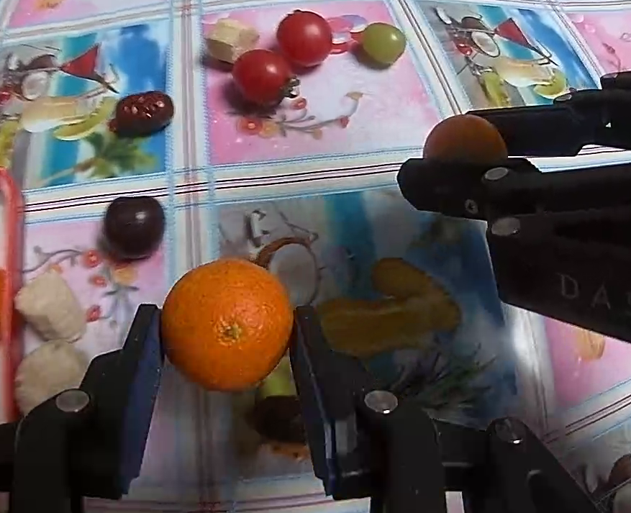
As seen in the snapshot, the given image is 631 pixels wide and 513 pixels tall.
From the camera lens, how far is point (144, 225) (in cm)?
17.1

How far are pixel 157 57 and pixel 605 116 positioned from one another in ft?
0.757

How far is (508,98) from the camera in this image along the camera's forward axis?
23.6 cm

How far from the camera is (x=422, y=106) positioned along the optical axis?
227 millimetres

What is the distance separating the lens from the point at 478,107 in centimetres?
23.0

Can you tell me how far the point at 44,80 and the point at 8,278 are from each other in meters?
0.142

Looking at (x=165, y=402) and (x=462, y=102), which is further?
(x=462, y=102)

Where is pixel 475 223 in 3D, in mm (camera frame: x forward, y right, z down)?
(203, 78, -14)

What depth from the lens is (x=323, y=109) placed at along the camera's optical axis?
221 millimetres

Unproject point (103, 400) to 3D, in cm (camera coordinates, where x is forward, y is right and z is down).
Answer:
(7.3, -3.8, 2.8)

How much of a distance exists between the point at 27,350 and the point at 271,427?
103 millimetres

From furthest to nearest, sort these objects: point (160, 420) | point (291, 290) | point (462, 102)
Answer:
point (462, 102) > point (291, 290) > point (160, 420)

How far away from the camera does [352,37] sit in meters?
0.243

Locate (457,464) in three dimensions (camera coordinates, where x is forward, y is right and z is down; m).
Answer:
(0.071, 0.027, 0.037)

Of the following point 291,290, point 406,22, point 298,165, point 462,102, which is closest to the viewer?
point 291,290

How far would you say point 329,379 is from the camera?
0.088 meters

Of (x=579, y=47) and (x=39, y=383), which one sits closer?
(x=39, y=383)

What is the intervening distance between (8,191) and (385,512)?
188mm

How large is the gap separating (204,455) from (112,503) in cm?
4.4

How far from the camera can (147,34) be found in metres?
0.234

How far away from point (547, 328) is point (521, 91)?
142mm

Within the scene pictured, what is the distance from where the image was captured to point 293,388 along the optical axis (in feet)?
0.557

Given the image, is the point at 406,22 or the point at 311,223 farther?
the point at 406,22
